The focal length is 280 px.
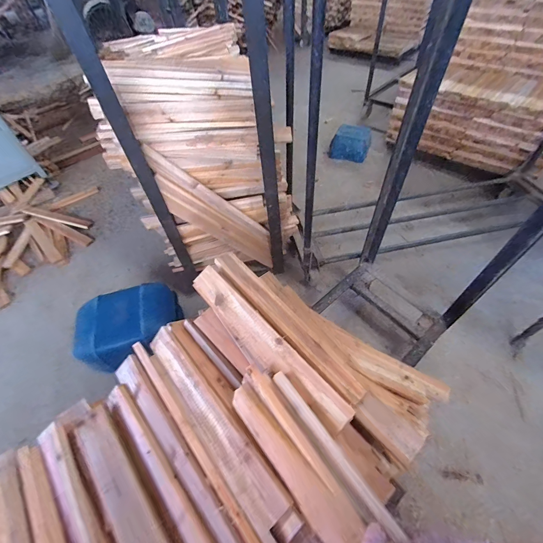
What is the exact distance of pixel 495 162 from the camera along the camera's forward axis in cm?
182.0

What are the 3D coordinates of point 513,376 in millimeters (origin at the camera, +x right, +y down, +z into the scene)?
(1038, 449, 1213)

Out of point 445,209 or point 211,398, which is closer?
point 211,398

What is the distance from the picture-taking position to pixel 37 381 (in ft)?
4.60

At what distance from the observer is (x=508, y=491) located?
1006mm

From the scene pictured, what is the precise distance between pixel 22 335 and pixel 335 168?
230.9cm

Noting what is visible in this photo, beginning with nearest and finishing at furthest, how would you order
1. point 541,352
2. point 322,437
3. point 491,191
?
point 322,437 → point 541,352 → point 491,191

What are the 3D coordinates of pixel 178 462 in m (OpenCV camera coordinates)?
(-0.199, 0.406, 0.601)

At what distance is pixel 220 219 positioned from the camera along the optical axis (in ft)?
3.83

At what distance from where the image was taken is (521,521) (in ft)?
3.12

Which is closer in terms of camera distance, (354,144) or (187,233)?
(187,233)

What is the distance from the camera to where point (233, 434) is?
567 millimetres

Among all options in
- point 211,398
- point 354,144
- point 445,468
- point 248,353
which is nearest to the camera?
point 211,398

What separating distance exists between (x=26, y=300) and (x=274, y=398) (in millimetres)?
1812

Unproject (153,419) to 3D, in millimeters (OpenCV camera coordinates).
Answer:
(-274, 344, 656)

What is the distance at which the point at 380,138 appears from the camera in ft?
8.03

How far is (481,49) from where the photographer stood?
1.86m

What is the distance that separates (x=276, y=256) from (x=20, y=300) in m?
1.55

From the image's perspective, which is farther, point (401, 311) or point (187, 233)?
point (401, 311)

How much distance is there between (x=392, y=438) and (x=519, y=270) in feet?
4.76

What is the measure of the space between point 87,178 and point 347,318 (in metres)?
2.42

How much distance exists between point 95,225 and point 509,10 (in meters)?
2.92

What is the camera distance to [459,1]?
0.63 metres
